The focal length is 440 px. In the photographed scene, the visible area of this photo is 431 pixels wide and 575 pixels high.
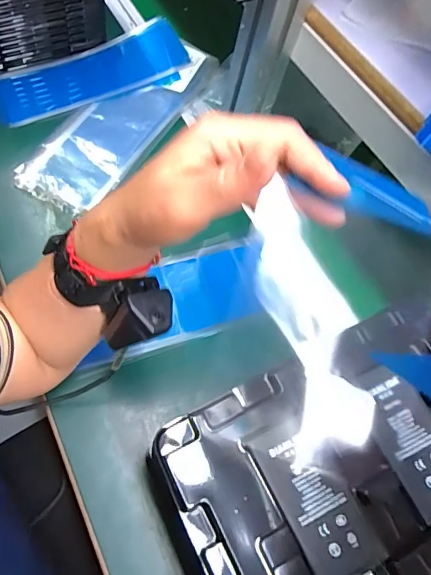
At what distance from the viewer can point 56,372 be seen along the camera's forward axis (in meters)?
0.395

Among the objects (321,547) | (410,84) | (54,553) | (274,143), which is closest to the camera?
(274,143)

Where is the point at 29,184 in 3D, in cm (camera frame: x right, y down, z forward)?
(-22.8, -12.7, 50.5)

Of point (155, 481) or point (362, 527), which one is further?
point (155, 481)

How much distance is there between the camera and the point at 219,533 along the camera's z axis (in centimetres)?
27.1

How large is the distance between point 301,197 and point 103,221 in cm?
11.4

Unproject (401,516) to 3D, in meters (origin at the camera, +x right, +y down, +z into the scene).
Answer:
(0.104, 0.130, 0.297)

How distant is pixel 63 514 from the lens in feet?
1.660

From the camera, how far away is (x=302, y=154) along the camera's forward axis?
223 mm

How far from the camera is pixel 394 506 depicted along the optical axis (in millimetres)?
298

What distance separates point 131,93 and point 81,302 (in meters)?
0.382

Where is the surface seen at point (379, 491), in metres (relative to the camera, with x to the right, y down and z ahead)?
(0.094, 0.117, 0.298)

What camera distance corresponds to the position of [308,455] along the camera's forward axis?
0.293 meters

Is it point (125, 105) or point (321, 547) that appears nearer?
point (321, 547)

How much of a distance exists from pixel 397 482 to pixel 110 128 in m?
0.504

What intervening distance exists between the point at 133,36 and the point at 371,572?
65.6cm

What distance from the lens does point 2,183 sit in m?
0.513

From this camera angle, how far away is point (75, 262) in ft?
0.938

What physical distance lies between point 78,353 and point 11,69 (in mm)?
449

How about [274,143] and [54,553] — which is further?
[54,553]

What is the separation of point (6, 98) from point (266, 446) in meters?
0.609

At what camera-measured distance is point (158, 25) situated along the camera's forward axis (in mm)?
615

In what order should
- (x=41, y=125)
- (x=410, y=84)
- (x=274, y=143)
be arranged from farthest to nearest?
(x=41, y=125) → (x=410, y=84) → (x=274, y=143)
